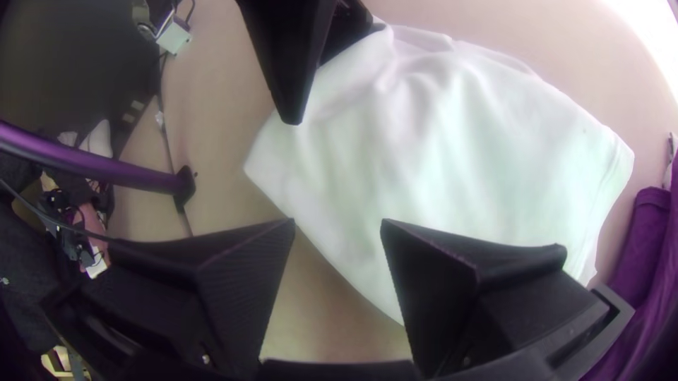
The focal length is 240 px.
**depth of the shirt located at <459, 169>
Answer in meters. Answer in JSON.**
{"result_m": 0.146}

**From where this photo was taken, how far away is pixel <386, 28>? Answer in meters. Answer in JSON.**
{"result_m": 0.184}

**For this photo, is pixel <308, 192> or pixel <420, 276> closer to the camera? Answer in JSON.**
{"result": "pixel <420, 276>"}

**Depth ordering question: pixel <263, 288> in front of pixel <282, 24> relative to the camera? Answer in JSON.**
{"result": true}

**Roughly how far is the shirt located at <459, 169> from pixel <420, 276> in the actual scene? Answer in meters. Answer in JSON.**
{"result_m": 0.100}

